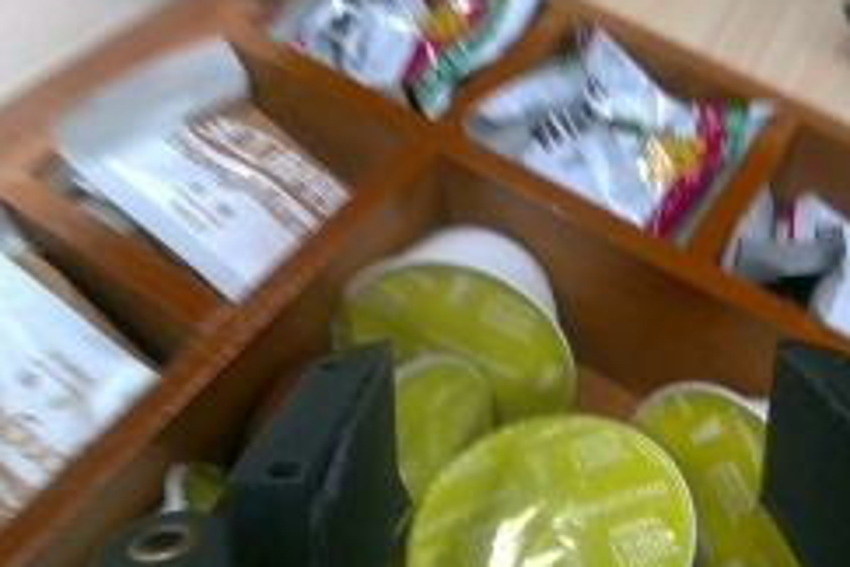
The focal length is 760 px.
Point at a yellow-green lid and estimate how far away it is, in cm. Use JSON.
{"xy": [554, 519], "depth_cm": 13.8}
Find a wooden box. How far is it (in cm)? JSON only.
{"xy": [666, 323], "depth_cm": 16.7}
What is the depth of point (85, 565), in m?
0.12
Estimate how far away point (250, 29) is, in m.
0.18
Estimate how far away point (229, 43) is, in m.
0.18
